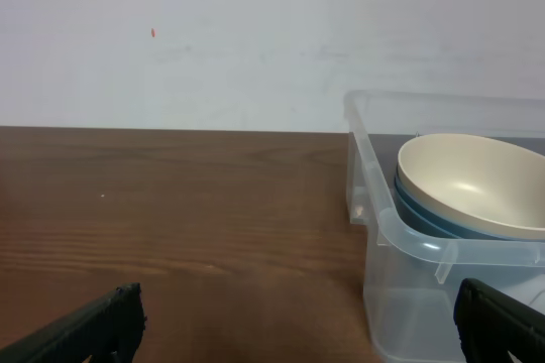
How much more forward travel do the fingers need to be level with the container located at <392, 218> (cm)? Approx. 9.0 centimetres.
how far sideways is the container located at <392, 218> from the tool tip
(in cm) It's 5.8 centimetres to the right.
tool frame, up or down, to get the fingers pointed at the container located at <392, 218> The gripper should go down.
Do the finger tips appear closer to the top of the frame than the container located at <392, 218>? No.
